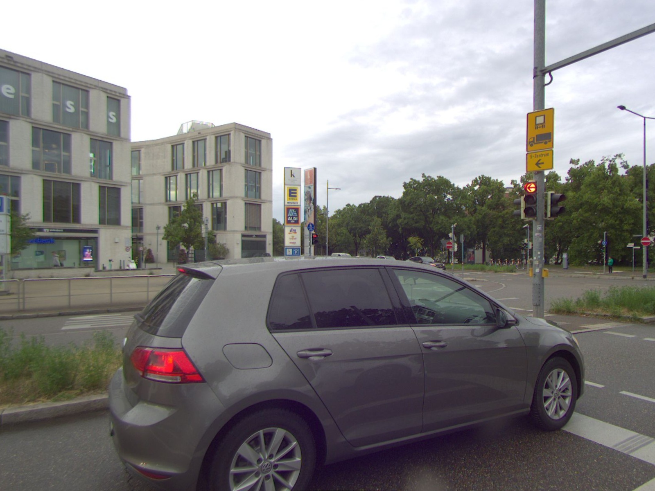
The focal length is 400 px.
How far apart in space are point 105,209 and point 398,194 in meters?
40.4

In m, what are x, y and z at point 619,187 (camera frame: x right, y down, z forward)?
(34.71, -6.63, 46.60)

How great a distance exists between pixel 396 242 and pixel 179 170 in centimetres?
4230

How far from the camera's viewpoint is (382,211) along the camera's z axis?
67.6 m

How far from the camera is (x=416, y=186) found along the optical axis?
63687 millimetres

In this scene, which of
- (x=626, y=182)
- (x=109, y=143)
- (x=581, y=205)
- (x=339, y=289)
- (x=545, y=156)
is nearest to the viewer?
(x=339, y=289)

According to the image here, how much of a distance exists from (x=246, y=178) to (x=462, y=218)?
30459mm

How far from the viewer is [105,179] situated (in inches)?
1465

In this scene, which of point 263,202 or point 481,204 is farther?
point 481,204

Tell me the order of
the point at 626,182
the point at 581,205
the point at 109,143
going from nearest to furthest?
1. the point at 109,143
2. the point at 581,205
3. the point at 626,182

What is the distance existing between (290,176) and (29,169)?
2107 centimetres

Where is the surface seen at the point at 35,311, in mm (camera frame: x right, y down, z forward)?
(-8035, 1756, 11416)

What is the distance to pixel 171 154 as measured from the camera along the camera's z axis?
55061 mm

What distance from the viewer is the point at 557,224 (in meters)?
52.3

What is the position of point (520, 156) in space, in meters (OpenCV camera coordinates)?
(4.61, -2.03, 9.45)

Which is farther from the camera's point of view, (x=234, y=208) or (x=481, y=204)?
(x=481, y=204)

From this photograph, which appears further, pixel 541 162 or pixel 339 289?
pixel 541 162

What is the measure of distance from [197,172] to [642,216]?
58.9 meters

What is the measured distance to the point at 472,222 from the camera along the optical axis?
61773mm

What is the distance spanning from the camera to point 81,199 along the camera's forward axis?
117 ft

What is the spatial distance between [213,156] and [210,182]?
10.5 feet

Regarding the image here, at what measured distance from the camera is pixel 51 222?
33.9 metres

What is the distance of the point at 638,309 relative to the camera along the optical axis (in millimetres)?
9814
